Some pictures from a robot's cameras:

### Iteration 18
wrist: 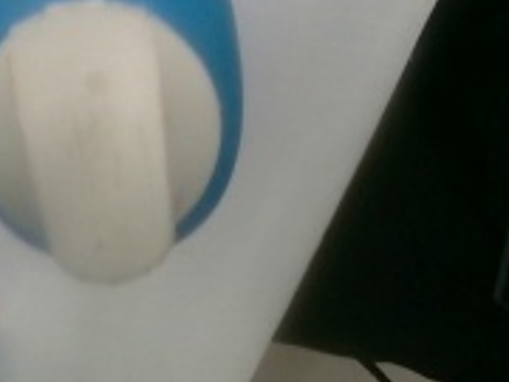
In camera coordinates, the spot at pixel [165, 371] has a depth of 316 mm.

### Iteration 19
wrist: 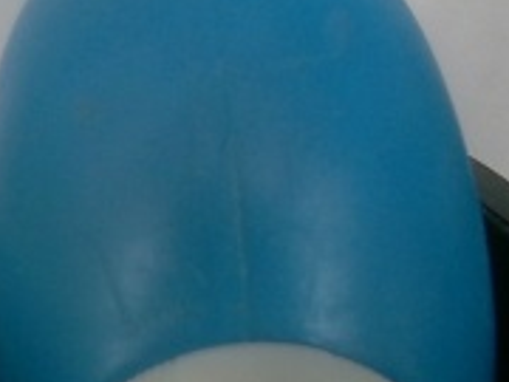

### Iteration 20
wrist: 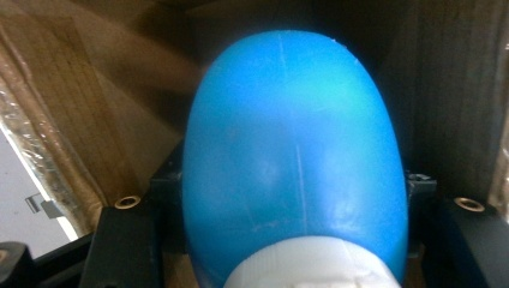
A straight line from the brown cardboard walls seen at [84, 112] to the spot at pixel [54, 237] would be 332 mm long.
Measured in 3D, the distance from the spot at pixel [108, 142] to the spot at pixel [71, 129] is 14 mm.

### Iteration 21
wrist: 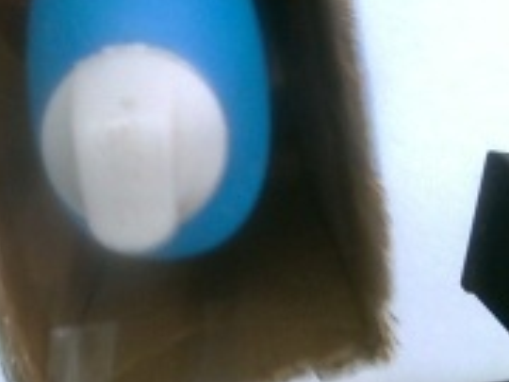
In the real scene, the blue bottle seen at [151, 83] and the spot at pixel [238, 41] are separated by 31 mm, point to point.
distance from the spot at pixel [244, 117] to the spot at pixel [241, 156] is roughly 8 mm
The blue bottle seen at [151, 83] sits 100 mm from the camera.
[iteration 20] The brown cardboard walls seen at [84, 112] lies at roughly 68 mm from the camera.
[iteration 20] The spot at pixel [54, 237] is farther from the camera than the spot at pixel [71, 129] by 246 mm.
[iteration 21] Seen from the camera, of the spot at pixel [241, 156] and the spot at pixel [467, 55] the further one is the spot at pixel [467, 55].
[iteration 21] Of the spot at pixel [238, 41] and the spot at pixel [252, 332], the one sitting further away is the spot at pixel [252, 332].
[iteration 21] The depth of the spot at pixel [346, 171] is 145 mm.
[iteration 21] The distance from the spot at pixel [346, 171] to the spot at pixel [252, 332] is 59 mm.
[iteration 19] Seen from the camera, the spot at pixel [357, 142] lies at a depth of 73 mm.
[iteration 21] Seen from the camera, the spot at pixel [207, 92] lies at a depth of 106 mm.
